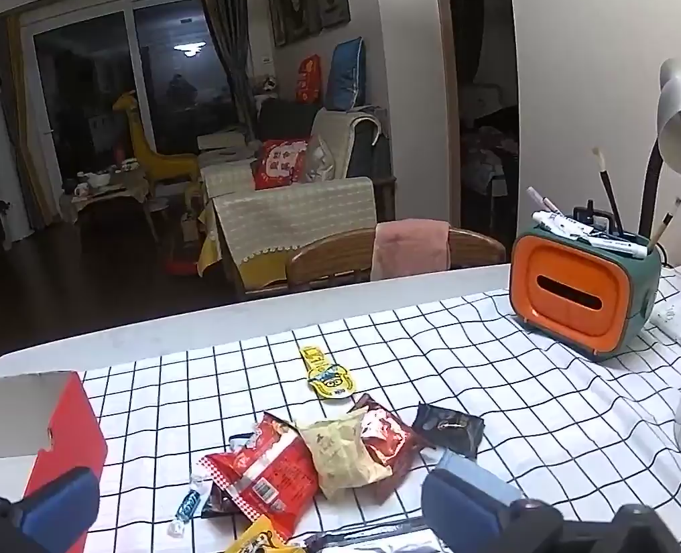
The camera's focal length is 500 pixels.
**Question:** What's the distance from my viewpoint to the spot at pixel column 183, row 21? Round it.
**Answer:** 425 cm

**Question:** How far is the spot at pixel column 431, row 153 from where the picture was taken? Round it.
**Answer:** 232 cm

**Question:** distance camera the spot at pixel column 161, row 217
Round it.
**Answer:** 385 cm

